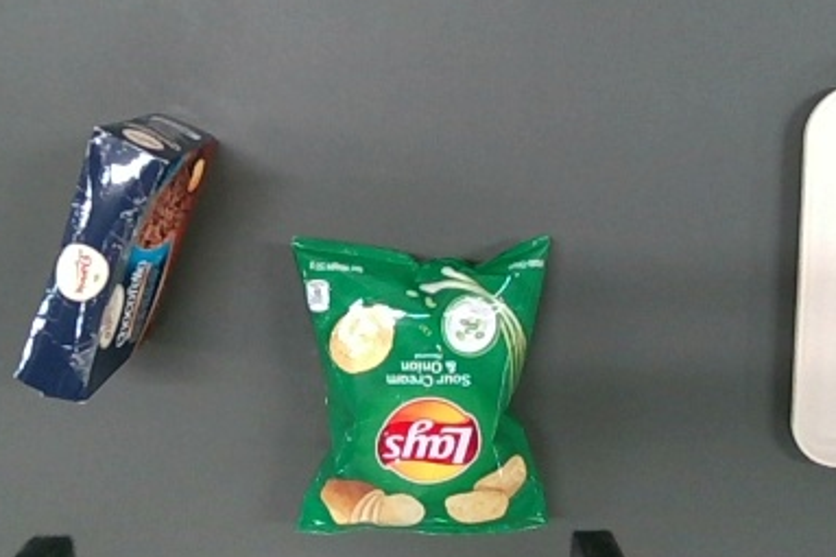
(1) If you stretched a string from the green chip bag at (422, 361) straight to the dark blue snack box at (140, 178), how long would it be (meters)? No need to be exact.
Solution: 0.19
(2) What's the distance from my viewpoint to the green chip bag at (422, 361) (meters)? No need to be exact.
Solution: 0.51
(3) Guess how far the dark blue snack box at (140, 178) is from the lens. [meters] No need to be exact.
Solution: 0.44
